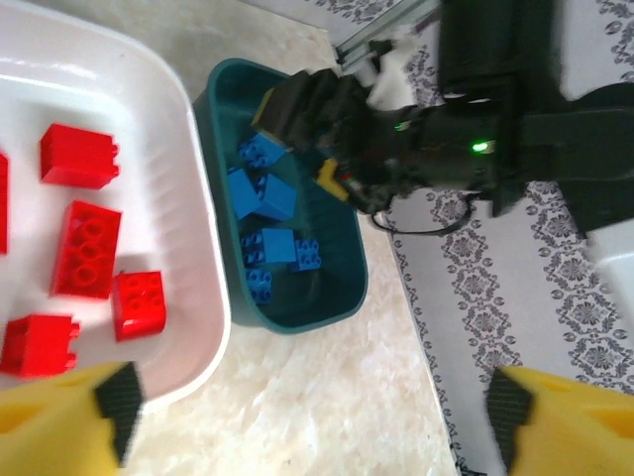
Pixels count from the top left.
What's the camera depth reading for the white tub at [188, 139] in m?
Along the camera's viewing axis, the white tub at [188, 139] is 0.292 m out.
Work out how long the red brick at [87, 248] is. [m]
The longest measurement of the red brick at [87, 248] is around 0.062 m.
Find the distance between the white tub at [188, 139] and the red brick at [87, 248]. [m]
The red brick at [87, 248] lies at a distance from the white tub at [188, 139] of about 0.105 m.
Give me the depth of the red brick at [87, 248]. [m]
The red brick at [87, 248] has a depth from the camera of 0.259 m.
